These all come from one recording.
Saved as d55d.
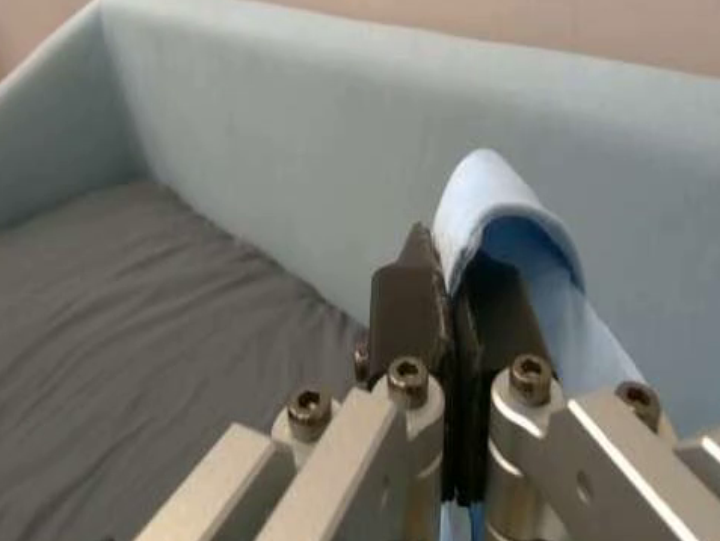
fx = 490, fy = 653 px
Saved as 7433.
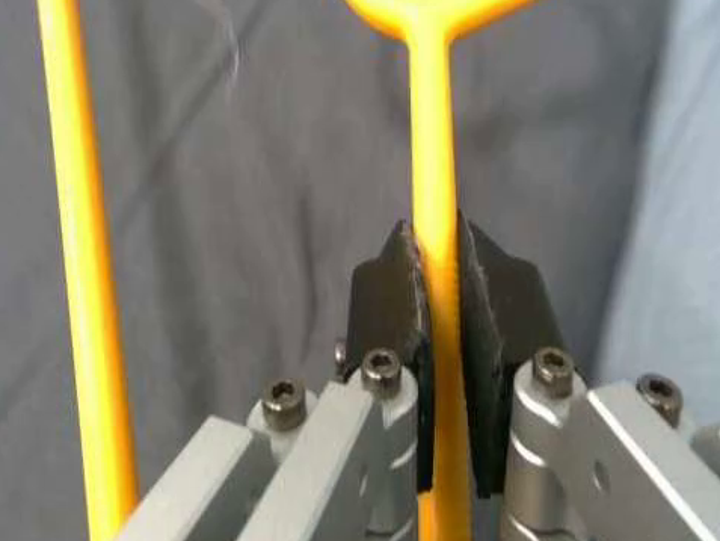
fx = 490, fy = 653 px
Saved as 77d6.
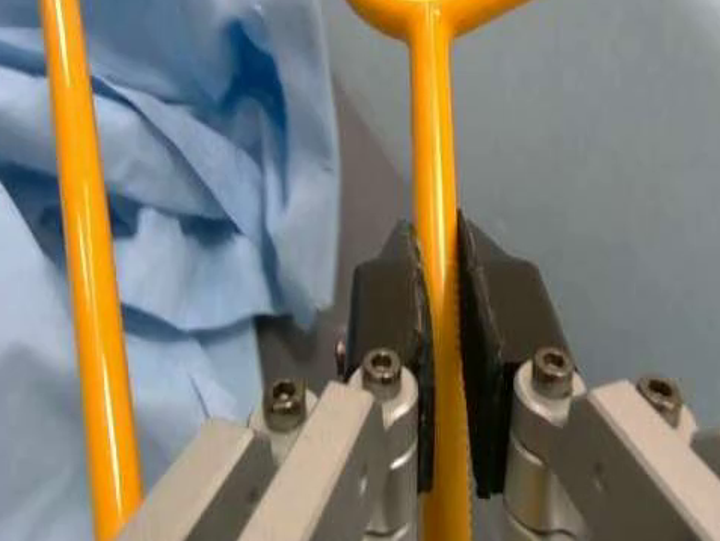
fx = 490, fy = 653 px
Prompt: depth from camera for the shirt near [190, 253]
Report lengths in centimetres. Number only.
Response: 33.7

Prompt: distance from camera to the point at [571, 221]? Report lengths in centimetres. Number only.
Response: 56.7

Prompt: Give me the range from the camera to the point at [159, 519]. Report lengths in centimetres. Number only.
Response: 6.8

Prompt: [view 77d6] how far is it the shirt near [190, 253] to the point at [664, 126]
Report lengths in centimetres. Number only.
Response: 48.0

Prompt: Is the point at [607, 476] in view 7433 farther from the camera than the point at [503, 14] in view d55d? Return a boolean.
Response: False

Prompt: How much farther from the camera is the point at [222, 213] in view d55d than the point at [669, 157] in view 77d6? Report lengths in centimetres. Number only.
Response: 66.5

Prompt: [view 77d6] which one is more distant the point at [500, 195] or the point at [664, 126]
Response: point at [500, 195]

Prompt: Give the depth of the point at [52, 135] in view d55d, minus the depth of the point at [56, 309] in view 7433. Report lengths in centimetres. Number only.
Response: 104.7

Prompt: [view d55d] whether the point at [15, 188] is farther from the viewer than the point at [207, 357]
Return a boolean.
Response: True

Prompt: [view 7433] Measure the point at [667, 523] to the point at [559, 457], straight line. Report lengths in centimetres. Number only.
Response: 2.3

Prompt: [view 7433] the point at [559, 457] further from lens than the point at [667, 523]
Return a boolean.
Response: True

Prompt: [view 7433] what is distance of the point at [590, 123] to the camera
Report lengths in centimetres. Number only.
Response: 23.5

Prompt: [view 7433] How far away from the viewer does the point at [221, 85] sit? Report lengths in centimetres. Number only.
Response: 22.8

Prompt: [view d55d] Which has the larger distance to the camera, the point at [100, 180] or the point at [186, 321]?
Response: point at [100, 180]

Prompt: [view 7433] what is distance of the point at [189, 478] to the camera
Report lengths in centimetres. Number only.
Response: 7.3

